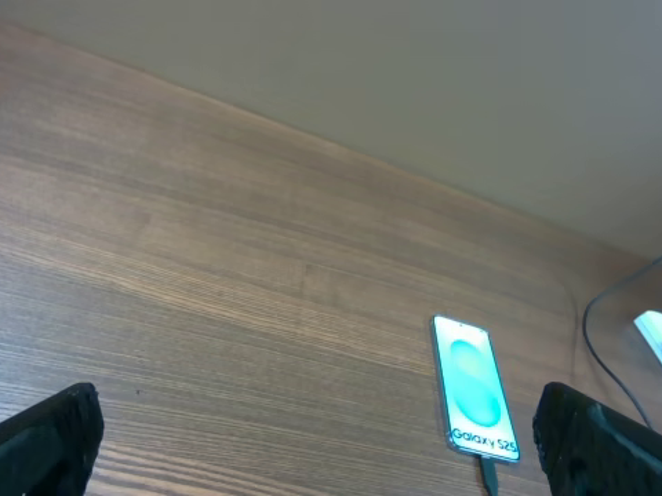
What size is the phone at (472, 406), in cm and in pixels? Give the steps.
True size ≈ 14.2 cm
Endpoints: (449, 318), (486, 455)
Size in the image = √((486 − 449)² + (455 − 318)²) = 142 px
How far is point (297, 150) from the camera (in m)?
0.626
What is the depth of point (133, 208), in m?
0.433
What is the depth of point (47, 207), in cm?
39.5
